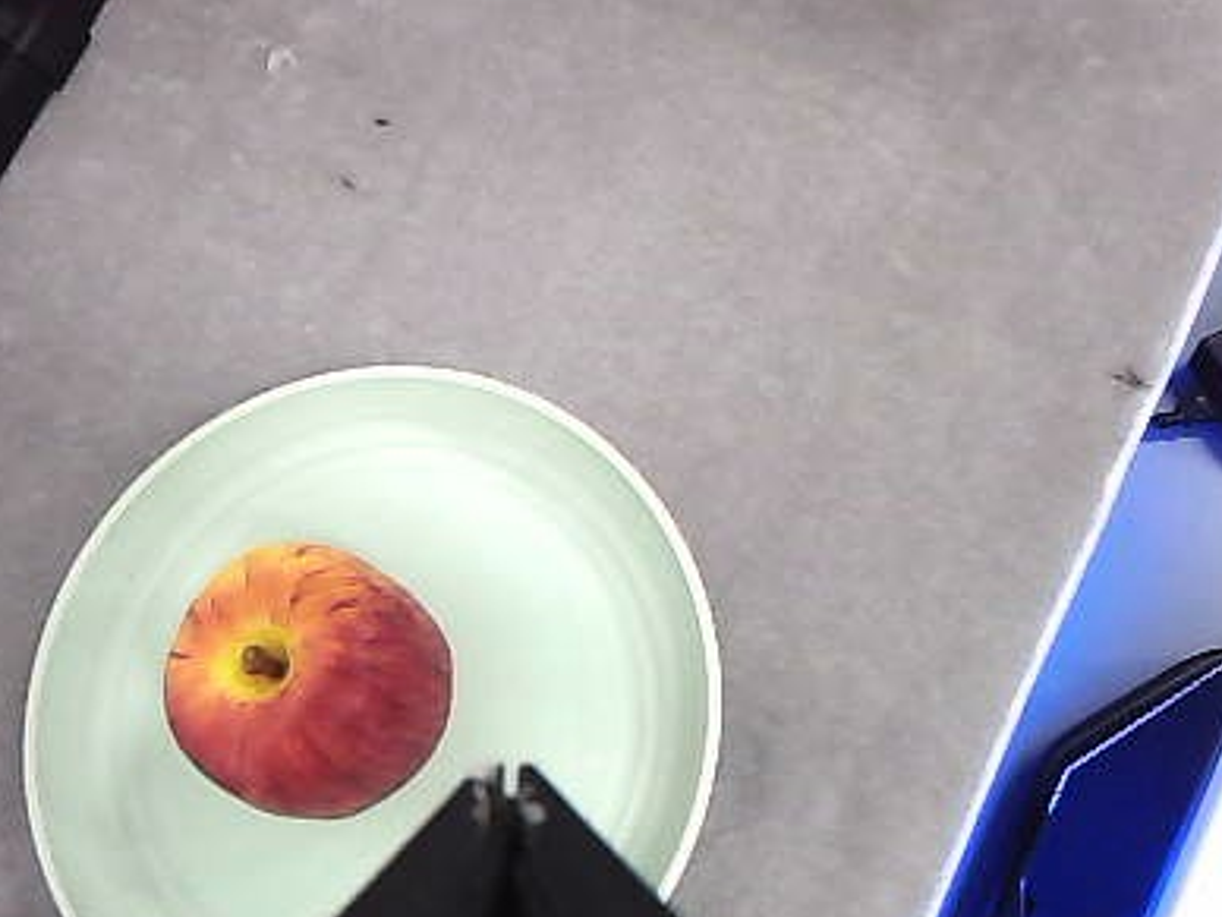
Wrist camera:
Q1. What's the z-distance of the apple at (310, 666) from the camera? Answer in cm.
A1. 35.5 cm.

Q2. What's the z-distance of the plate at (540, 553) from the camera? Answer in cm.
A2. 41.8 cm.

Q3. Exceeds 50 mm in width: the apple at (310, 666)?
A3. Yes.

